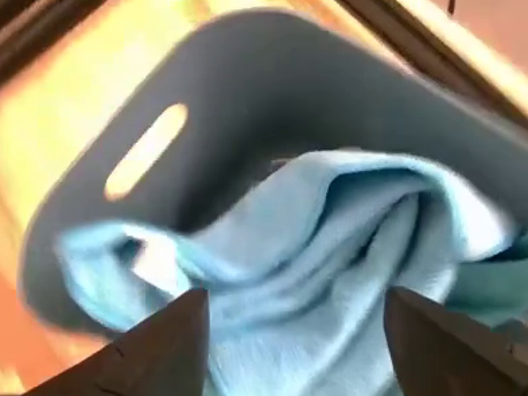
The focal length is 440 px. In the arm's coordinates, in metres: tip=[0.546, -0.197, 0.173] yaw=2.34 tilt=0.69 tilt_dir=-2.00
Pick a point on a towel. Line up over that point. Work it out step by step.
Towel: pixel (321, 284)
Going straight down, the gripper lands at: (339, 325)
Error right in the picture: about -0.008 m
Error up in the picture: about 0.018 m
Picture right, in the arm's axes = (cos(yaw), sin(yaw)) = (cos(2.34), sin(2.34)) = (-0.696, 0.718)
Picture up, in the arm's axes = (-sin(yaw), cos(yaw)) = (-0.718, -0.696)
Move = error right * picture right + error up * picture up = -0.008 * (-0.696, 0.718) + 0.018 * (-0.718, -0.696) = (-0.007, -0.018) m
Goal = tip + move = (0.546, -0.197) + (-0.007, -0.018) = (0.539, -0.215) m
Length of the move = sqrt((-0.007)^2 + (-0.018)^2) = 0.019 m
Lined up before moving (within 0.02 m)? 0.019 < 0.02, so yes
